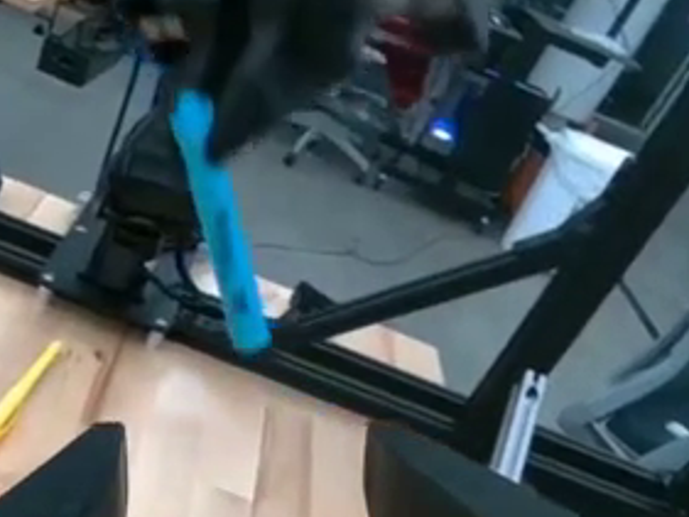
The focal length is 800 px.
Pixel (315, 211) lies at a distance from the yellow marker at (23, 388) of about 9.6 feet.
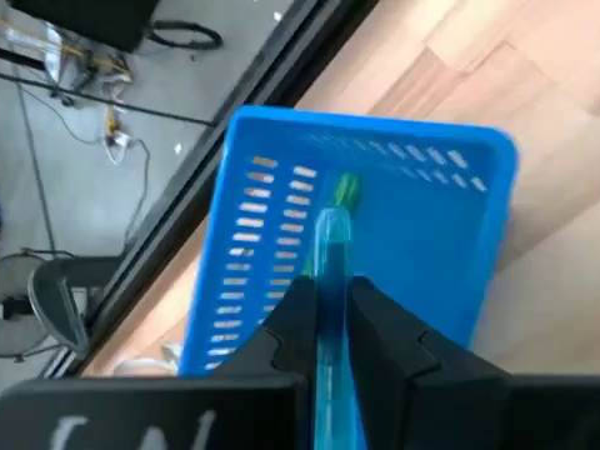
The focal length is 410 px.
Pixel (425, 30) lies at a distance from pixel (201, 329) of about 0.5 feet.
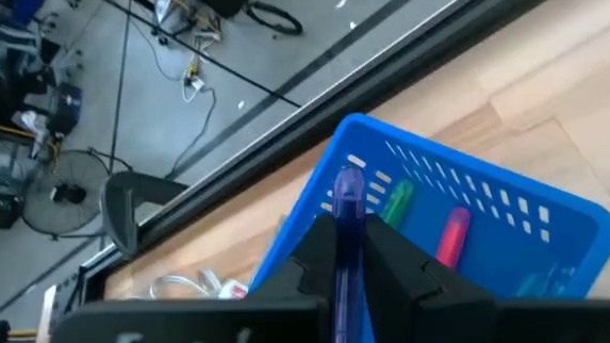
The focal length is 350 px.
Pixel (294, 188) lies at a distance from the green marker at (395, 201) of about 0.3 feet.
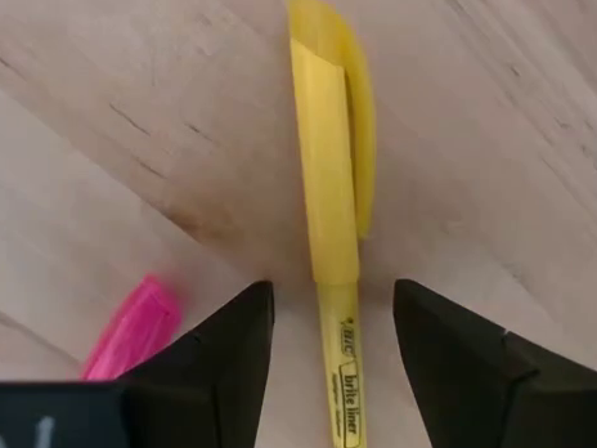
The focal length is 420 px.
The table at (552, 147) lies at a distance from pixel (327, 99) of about 0.2 feet.
